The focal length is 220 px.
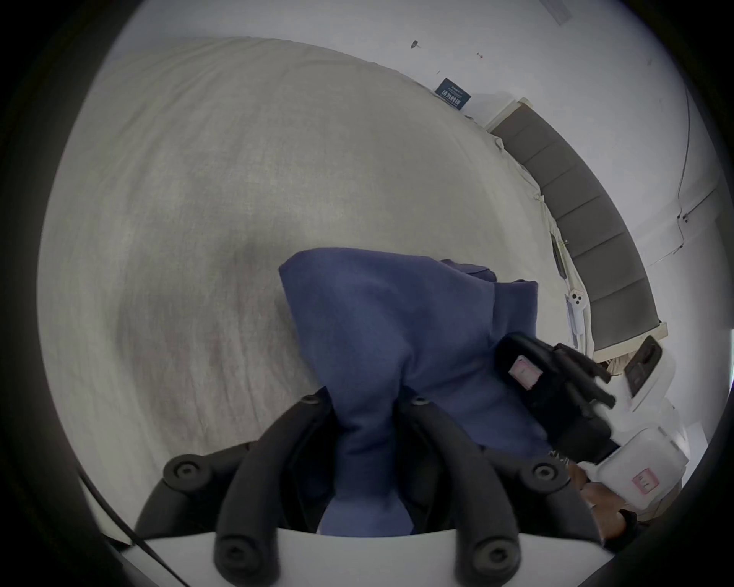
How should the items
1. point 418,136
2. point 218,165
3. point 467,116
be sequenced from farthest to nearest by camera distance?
point 467,116 > point 418,136 > point 218,165

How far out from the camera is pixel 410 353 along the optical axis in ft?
0.377

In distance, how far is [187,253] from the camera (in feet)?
0.302

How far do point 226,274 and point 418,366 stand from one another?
0.392ft

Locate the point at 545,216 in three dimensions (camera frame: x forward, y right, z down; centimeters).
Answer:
(55.8, 62.4, -27.2)

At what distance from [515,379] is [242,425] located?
0.183 metres

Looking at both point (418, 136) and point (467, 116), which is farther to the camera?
point (467, 116)

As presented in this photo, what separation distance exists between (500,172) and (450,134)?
0.648 ft

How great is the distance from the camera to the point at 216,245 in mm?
102

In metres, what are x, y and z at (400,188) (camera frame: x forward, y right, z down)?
(0.200, 0.033, -0.107)

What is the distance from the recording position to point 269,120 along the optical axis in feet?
0.489

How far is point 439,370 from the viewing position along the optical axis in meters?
0.127

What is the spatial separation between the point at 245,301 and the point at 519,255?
39.7cm

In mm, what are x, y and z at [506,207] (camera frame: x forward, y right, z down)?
(366, 288, -179)

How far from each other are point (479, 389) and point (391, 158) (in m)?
0.245

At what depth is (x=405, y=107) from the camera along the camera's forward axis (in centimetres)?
32.1

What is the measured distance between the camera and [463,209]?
0.253m

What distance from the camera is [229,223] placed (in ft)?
0.360

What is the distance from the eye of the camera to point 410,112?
12.57 inches

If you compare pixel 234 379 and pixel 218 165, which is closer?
pixel 234 379

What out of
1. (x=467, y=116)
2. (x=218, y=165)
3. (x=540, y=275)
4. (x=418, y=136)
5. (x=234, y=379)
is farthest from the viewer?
(x=467, y=116)

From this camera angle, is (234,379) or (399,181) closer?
(234,379)
